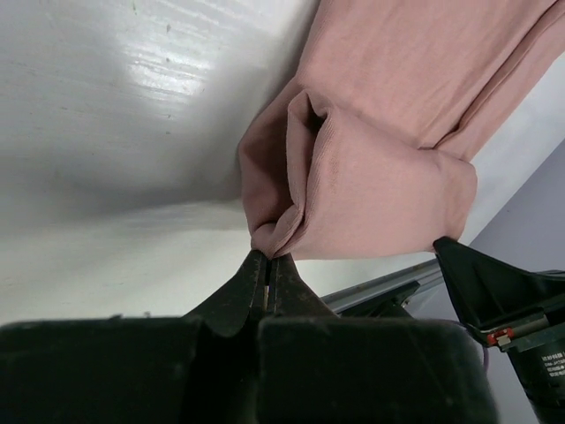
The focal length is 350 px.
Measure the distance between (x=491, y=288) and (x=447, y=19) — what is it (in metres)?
0.227

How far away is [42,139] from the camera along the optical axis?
10.0 centimetres

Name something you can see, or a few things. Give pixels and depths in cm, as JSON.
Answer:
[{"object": "fabric", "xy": [353, 177], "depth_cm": 16.0}]

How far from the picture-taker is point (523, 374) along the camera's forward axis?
0.962 ft

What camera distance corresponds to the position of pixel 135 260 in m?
0.155

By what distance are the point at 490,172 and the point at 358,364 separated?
0.451 meters

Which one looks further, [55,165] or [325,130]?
[325,130]

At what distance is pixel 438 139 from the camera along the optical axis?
0.807 ft

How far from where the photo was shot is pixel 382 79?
0.553 ft

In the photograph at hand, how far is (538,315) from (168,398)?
0.329 m

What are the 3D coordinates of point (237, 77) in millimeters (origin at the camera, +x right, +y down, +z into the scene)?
(-17, -51, 125)

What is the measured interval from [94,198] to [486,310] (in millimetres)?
308

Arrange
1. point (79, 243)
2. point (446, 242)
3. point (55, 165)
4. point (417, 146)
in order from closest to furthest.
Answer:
point (55, 165), point (79, 243), point (417, 146), point (446, 242)

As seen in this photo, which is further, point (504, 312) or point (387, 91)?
point (504, 312)

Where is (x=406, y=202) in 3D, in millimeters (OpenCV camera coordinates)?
(78, -9, 222)

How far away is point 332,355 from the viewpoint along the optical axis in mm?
32

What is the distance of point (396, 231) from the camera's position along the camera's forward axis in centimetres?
23.4

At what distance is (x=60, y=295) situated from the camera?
0.468 feet
